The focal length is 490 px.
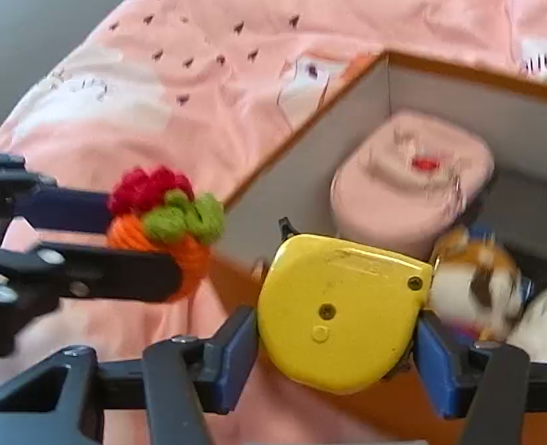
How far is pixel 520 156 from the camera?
344 mm

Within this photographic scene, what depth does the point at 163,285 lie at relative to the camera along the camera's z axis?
169mm

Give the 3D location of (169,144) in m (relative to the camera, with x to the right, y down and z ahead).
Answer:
(-0.093, -0.067, 0.427)

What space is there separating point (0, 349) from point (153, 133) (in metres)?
0.329

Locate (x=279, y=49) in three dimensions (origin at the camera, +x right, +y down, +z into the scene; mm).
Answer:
(4, -192, 529)

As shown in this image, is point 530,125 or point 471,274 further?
point 530,125

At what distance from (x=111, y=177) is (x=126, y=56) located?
0.675 feet

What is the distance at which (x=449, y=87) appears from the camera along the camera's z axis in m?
0.343

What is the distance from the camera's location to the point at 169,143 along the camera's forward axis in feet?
1.408

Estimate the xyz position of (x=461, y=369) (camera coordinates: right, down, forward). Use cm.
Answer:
(3.7, 3.0, 9.1)

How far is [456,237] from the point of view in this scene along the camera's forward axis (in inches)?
11.37

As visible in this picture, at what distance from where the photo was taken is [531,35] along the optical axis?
453mm

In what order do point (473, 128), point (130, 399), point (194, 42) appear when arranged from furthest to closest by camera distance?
point (194, 42), point (473, 128), point (130, 399)

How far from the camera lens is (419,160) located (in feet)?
1.115

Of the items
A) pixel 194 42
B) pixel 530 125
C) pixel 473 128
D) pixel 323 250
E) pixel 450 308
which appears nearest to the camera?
pixel 323 250

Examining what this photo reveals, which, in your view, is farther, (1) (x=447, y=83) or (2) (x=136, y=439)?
(1) (x=447, y=83)

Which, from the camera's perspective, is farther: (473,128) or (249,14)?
(249,14)

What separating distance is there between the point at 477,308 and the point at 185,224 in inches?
6.88

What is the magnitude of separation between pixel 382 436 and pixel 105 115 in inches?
13.38

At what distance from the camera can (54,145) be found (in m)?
0.398

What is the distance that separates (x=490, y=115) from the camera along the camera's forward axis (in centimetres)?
33.8

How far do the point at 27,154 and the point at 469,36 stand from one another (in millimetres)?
472

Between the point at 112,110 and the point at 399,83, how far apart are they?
25.2 cm
